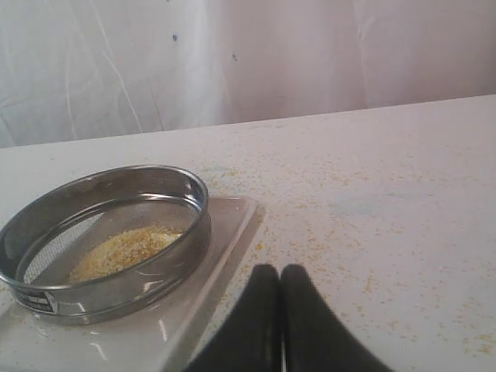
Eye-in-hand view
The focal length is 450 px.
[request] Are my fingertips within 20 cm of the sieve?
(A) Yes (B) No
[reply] (B)
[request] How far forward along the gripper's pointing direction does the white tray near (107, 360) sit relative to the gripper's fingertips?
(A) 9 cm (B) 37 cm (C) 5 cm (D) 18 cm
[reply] (D)
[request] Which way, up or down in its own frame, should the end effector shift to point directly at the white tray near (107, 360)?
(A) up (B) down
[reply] (B)
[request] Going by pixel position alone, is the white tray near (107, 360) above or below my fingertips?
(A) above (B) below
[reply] (B)
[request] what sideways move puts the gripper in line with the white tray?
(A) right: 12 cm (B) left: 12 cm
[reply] (B)
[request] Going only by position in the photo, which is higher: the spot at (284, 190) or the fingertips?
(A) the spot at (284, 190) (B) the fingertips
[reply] (A)
